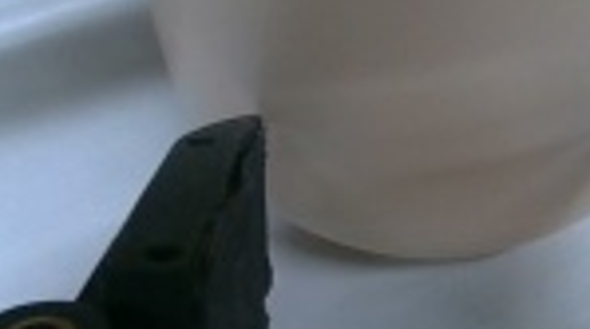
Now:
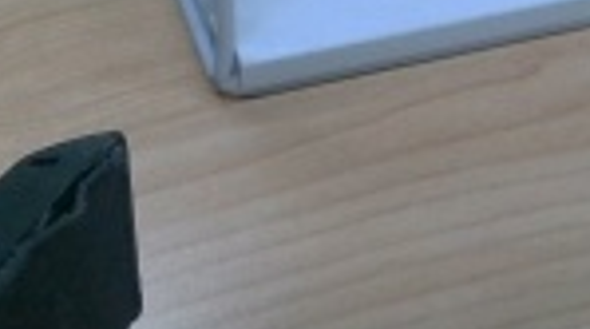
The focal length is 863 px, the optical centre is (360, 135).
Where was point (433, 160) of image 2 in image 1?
out of view
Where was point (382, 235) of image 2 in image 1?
out of view
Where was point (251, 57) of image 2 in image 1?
out of view
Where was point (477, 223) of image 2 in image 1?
out of view
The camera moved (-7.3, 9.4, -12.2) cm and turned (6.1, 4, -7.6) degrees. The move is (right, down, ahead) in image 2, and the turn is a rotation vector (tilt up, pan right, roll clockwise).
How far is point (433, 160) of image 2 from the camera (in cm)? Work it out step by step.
Same point in image 1: out of view, so can't triangulate
Depth by eye ≈ 21.2 cm
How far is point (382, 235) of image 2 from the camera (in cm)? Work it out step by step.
Same point in image 1: out of view, so can't triangulate
Depth by eye ≈ 19.7 cm
